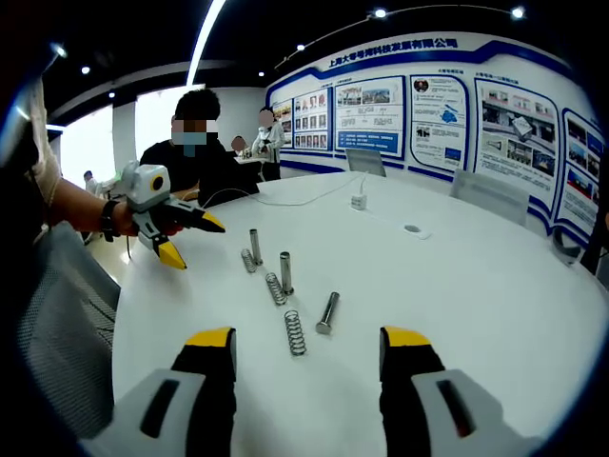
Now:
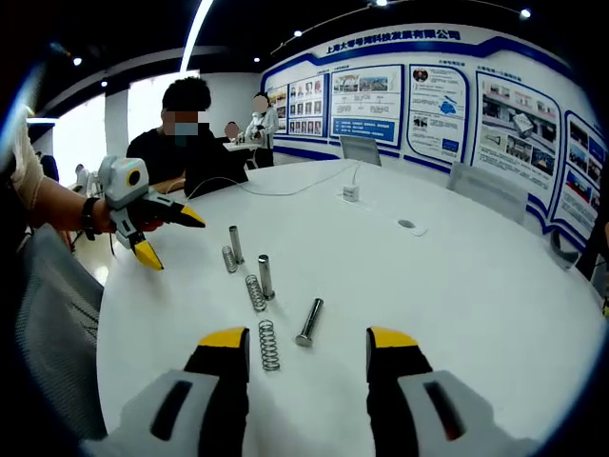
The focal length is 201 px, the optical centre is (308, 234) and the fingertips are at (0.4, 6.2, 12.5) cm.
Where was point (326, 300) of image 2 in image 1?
[342, 294]
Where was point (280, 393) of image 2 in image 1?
[298, 383]
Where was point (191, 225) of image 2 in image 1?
[211, 230]
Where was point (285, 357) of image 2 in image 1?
[309, 343]
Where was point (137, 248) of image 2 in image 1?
[161, 248]
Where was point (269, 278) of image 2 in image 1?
[289, 275]
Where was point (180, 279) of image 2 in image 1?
[200, 279]
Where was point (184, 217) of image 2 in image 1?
[204, 222]
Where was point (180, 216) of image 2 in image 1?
[201, 221]
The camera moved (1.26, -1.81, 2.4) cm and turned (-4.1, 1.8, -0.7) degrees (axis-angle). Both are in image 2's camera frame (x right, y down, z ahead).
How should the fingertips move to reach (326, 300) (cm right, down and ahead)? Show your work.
Same point in image 1: (342, 294)
Lens distortion: small
Without the rotation = (342, 294) rotated by (4.1, -1.8, 0.7) degrees = (334, 279)
Disparity in y = 279 - 300 = -21 px
Pixels from centre = 279 - 234 = 45 px
Depth = (focal length * move down - pixels from centre * move ahead) / disparity = (201 * (-1.81) - 45 * 2.4) / (-21) = (-363.81 - 108) / (-21) = -471.81 / (-21) = 22.5 cm
Right of the camera: about 2.2 cm
Down from the camera: about 7.6 cm
From the fingertips = (right, down, depth) - fingertips = (2.2, 7.6, 22.5) - (0.4, 6.2, 12.5) = (1.8, 1.4, 10.0) cm
Between the fingers? no
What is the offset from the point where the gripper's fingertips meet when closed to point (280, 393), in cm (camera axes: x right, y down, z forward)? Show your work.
Same point in image 1: (298, 383)
Lens distortion: too large to triangulate
Depth: about 13.1 cm
Right of the camera: about -2.4 cm
Down from the camera: about 13.6 cm
From the fingertips = (right, down, depth) - fingertips = (-2.4, 13.6, 13.1) - (0.4, 6.2, 12.5) = (-2.8, 7.4, 0.6) cm
Between the fingers? no
